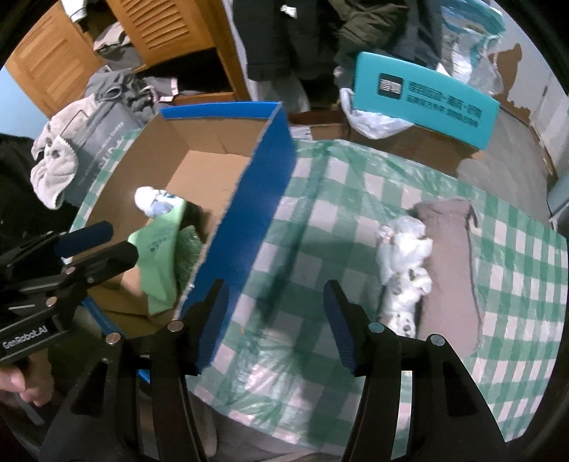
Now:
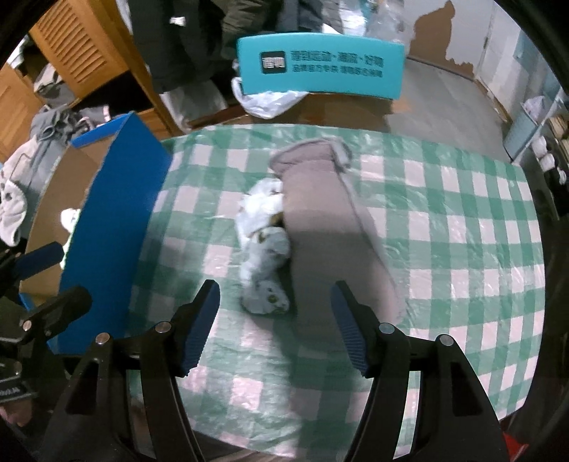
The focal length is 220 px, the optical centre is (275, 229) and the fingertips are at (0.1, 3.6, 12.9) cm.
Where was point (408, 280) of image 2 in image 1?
[483, 320]
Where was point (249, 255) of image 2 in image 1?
[401, 290]
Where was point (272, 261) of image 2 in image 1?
[417, 297]
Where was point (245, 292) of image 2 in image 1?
[388, 320]
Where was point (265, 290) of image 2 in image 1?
[403, 320]
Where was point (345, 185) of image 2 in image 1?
[470, 242]
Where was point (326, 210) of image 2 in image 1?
[456, 261]
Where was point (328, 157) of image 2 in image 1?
[464, 215]
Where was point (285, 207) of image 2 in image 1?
[432, 252]
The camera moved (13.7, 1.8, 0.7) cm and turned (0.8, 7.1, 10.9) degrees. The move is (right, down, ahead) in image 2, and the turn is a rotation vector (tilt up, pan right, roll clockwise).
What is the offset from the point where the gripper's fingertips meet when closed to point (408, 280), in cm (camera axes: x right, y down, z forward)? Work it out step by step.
Same point in image 1: (483, 320)
Lens distortion: too large to triangulate
Depth ≈ 20.6 cm
Right of the camera ≈ 14.7 cm
Down from the camera ≈ 5.7 cm
From the fingertips = (right, down, depth) − fingertips = (14.7, 5.7, 20.6) − (0.1, 3.6, 12.9) = (14.6, 2.1, 7.7) cm
Between the fingers? no
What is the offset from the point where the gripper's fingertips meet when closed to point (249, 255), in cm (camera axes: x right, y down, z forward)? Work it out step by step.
Same point in image 1: (401, 290)
Lens distortion: too large to triangulate
Depth ≈ 19.7 cm
Right of the camera = (x − centre x) × depth / focal length = (249 − 275) × 19.7 / 220 = -2.3 cm
Down from the camera = (y − centre y) × depth / focal length = (255 − 229) × 19.7 / 220 = 2.3 cm
From the fingertips = (right, down, depth) − fingertips = (-2.3, 2.3, 19.7) − (0.1, 3.6, 12.9) = (-2.4, -1.3, 6.8) cm
Between the fingers? no
